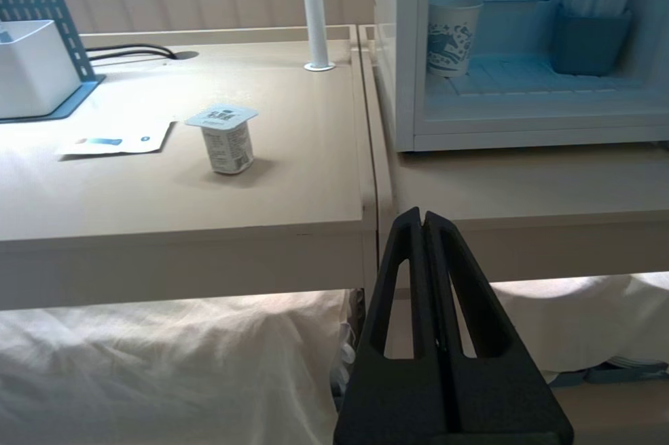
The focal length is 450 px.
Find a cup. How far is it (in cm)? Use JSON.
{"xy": [224, 138], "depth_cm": 48.6}
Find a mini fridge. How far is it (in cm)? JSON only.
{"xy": [405, 75], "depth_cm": 47.1}
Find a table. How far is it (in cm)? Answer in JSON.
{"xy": [152, 199], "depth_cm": 48.2}
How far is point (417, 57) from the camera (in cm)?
46.1
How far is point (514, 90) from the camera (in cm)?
56.4
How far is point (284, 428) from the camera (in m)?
0.757
